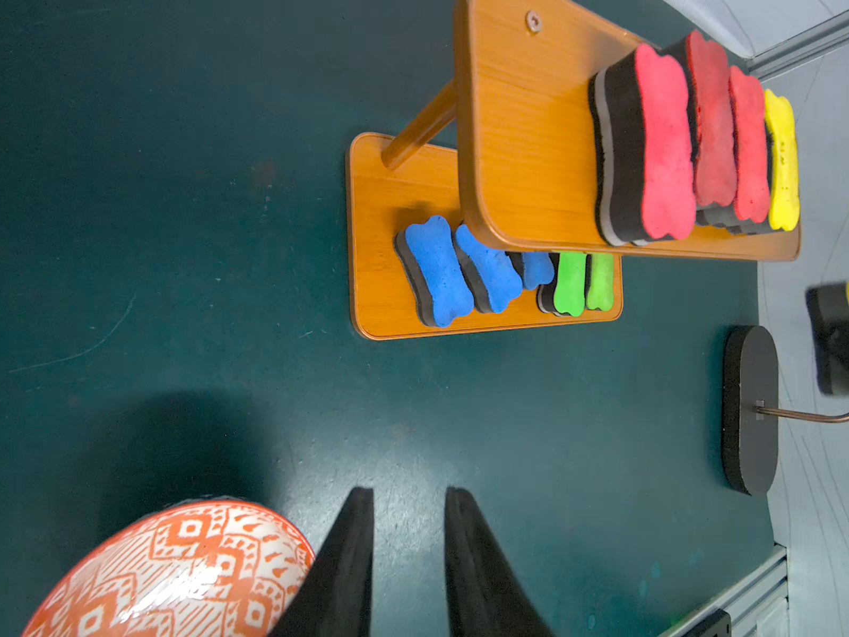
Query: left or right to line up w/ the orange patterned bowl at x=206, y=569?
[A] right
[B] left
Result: B
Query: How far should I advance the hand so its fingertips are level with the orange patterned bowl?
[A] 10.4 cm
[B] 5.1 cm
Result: B
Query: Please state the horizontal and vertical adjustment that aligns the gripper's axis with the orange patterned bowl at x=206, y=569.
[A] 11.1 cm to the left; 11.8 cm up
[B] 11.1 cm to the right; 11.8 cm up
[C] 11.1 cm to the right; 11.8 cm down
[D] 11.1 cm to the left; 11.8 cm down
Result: D
